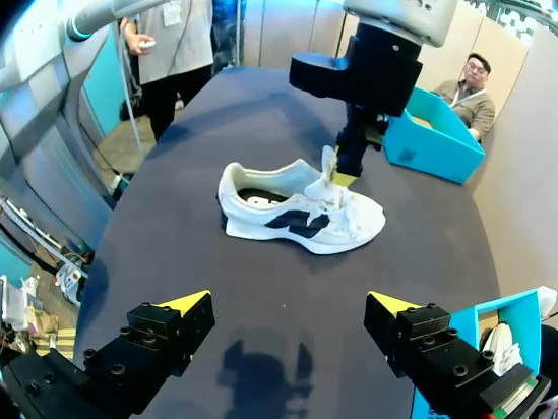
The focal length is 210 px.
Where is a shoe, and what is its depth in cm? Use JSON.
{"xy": [292, 201], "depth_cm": 29.6}
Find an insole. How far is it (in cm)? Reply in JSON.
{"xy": [260, 198], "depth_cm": 36.3}
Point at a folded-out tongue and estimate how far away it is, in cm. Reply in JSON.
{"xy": [321, 190], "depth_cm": 30.2}
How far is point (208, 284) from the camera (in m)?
0.317
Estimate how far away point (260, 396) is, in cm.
23.1
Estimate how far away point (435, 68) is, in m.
1.485
